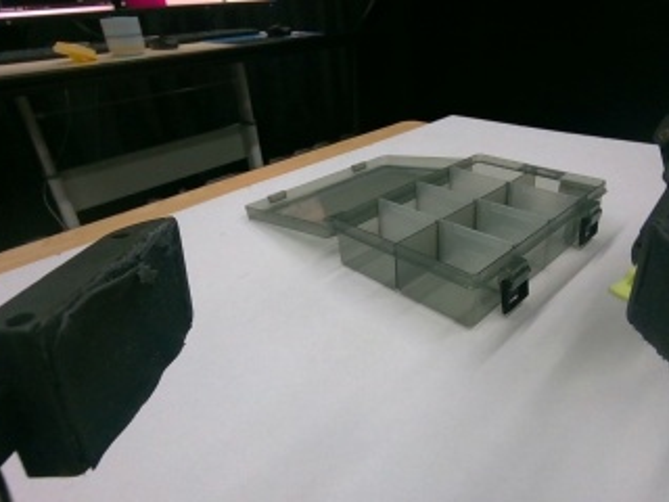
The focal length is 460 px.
[INFO] camera range to the point at [297, 379]: 10.3 inches.
[INFO] depth of the box near [458, 224]: 12.4 inches.
[INFO] distance from camera to the point at [67, 226]: 63.6 inches.
[INFO] the point at [295, 141] distance to camera: 82.8 inches.
[INFO] nearer item, the point at [435, 440] vs the point at [277, 241]: The point at [435, 440].
[INFO] distance from camera to the point at [88, 174]: 63.6 inches.
